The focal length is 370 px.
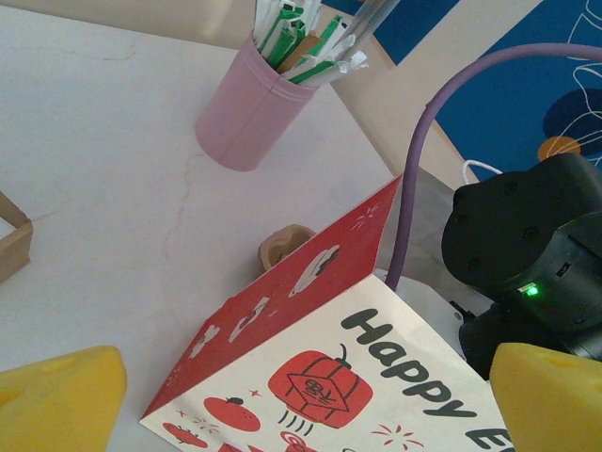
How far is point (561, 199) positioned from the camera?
14.3 centimetres

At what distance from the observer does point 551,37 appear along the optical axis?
2.026 ft

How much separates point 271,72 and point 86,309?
29.7 cm

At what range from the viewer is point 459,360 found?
143 millimetres

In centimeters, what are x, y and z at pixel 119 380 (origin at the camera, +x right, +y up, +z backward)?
(-4.6, -3.9, -9.3)

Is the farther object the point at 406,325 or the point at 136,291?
the point at 136,291

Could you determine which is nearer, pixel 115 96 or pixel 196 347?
pixel 196 347

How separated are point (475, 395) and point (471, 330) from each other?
0.270ft

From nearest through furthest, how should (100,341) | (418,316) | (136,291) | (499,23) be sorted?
(418,316), (100,341), (136,291), (499,23)

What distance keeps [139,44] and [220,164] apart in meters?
0.220

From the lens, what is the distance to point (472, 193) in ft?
0.595

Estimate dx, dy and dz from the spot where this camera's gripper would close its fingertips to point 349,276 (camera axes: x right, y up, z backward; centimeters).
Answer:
(1.8, 1.4, -6.0)

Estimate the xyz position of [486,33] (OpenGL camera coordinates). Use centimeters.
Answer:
(34.3, 35.5, -67.8)

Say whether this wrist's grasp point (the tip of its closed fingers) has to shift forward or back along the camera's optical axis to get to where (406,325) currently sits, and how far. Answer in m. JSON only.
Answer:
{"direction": "forward", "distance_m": 0.050}

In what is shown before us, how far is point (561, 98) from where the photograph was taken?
623 millimetres

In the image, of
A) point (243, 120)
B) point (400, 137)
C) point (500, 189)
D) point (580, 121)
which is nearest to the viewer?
point (500, 189)

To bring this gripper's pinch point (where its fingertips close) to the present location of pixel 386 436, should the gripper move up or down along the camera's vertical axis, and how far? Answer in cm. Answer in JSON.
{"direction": "down", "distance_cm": 7.3}

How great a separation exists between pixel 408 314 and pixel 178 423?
21.5 cm

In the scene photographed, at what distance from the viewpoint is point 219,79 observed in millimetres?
605

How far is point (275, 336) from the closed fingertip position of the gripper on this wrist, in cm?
8.5

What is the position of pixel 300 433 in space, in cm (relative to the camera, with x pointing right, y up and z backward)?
(-0.1, -12.1, -21.4)

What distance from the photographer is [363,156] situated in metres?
0.766

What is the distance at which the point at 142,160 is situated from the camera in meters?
0.432

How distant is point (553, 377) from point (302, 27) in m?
0.373

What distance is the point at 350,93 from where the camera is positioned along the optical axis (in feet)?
2.905

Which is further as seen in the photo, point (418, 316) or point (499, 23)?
point (499, 23)

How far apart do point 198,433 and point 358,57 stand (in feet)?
1.292
